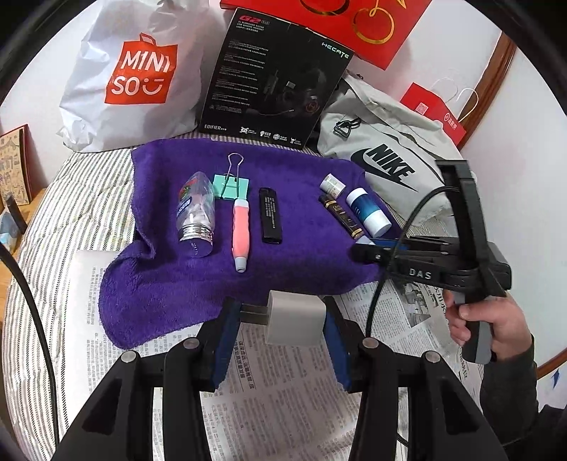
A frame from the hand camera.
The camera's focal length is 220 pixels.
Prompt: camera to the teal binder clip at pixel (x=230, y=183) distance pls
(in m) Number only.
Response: 0.240

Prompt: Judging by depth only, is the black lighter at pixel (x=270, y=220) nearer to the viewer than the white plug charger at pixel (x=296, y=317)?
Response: No

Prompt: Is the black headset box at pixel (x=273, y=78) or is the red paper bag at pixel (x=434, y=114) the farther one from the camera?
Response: red paper bag

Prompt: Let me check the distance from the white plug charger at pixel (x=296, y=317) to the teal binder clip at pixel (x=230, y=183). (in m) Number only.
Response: 0.188

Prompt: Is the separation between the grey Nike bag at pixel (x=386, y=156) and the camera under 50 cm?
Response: Yes

